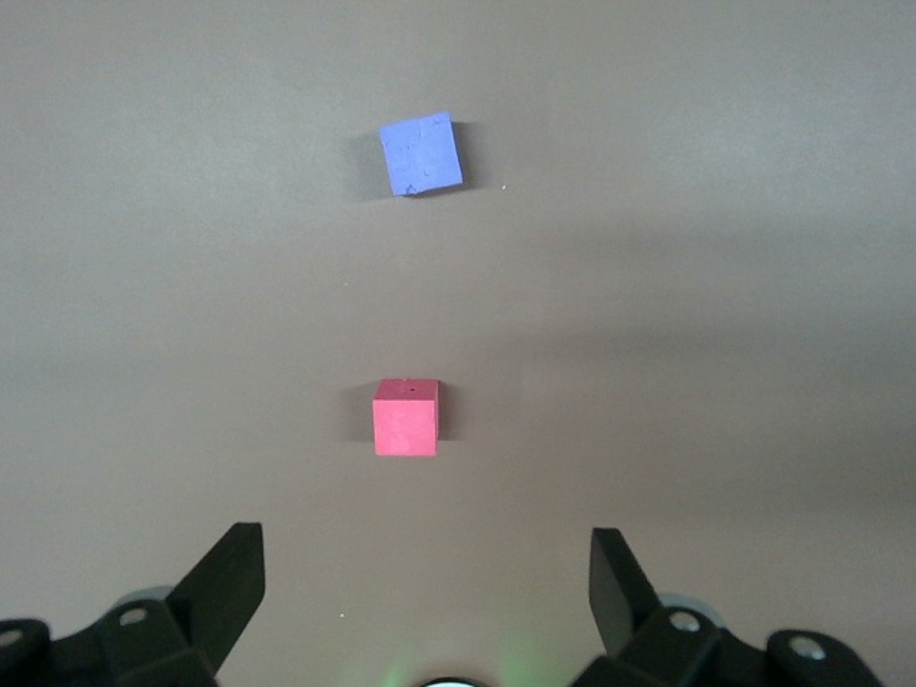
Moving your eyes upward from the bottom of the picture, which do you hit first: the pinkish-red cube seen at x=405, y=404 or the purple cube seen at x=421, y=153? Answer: The pinkish-red cube.
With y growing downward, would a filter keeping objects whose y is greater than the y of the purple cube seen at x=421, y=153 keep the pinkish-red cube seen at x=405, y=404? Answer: Yes.
